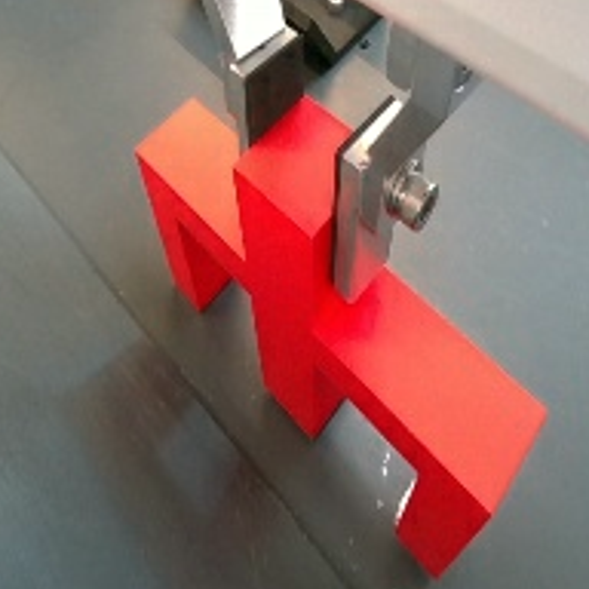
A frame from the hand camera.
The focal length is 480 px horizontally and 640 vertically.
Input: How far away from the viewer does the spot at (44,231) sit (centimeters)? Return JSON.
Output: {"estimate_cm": 23.1}
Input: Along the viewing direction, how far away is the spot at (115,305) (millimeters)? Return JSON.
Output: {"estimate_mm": 219}
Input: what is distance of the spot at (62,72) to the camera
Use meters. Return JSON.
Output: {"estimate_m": 0.304}
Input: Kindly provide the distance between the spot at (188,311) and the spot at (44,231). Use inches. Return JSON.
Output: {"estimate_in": 3.0}
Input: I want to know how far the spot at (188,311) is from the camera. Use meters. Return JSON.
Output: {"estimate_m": 0.237}
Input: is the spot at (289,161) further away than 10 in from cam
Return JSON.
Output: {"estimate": false}
